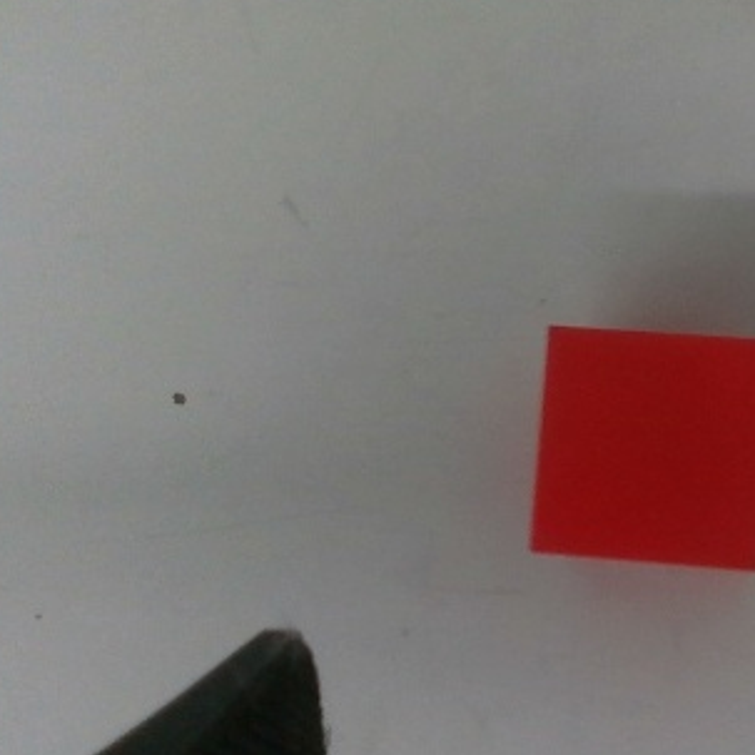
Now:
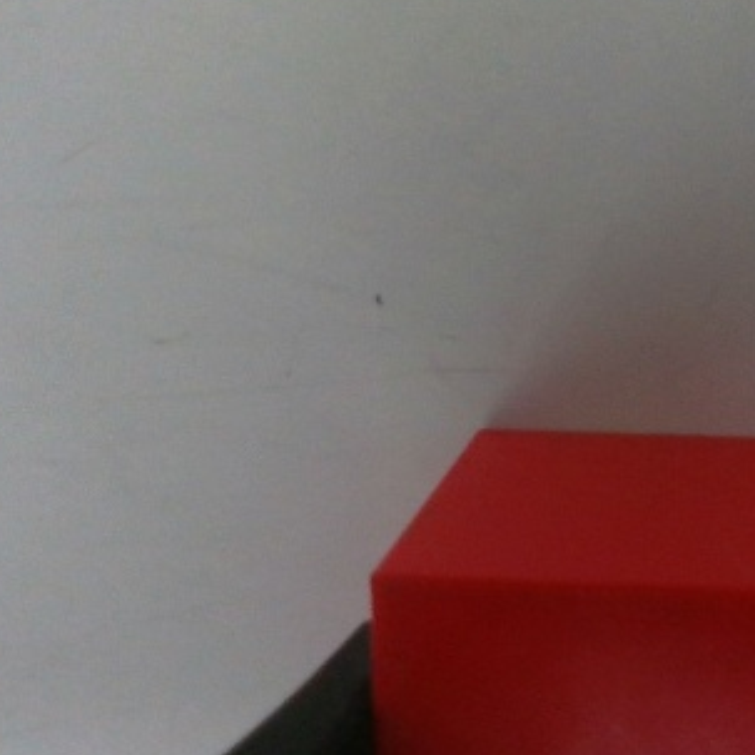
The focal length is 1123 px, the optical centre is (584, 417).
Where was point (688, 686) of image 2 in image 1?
[679, 403]
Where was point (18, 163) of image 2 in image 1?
[394, 249]
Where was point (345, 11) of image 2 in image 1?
[552, 197]
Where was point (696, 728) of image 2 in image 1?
[680, 420]
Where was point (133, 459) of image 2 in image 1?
[419, 387]
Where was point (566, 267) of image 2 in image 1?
[638, 311]
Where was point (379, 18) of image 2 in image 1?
[567, 201]
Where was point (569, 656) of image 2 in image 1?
[634, 387]
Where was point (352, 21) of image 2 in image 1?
[555, 201]
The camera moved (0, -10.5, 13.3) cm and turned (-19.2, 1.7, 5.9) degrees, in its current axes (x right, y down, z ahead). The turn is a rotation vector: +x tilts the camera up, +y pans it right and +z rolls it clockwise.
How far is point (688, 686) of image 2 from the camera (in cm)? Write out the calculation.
Match in image 1: (679, 403)
Lens distortion: small
Without the rotation = (679, 403) rotated by (19.2, -1.7, -5.9) degrees = (628, 2)
Parallax in y = 2 − 686 = -684 px
Pixels from centre = 2 − 417 = -415 px
Depth = (focal length × move down − pixels from centre × move ahead) / parallax = (1123 × (-10.5) − (-415) × 13.3) / (-684) = (-11791.5 − (-5519.5)) / (-684) = -6272 / (-684) = 9.2 cm
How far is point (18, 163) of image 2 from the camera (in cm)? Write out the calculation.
Match in image 1: (394, 249)
Lens distortion: small
Without the rotation = (394, 249) rotated by (19.2, -1.7, -5.9) degrees = (296, -148)
Parallax in y = -148 − 163 = -311 px
Pixels from centre = -148 − 417 = -565 px
Depth = (focal length × move down − pixels from centre × move ahead) / parallax = (1123 × (-10.5) − (-565) × 13.3) / (-311) = (-11791.5 − (-7514.5)) / (-311) = -4277 / (-311) = 13.8 cm
